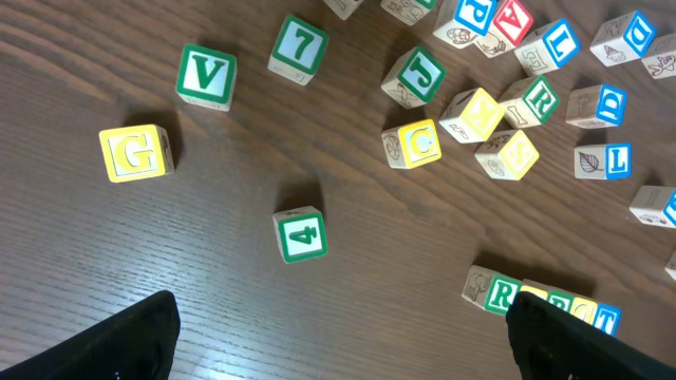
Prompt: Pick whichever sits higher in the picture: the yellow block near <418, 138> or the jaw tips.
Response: the yellow block near <418, 138>

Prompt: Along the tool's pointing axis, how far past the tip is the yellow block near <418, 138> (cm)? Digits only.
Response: 16.7

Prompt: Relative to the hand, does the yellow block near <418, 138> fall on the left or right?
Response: right

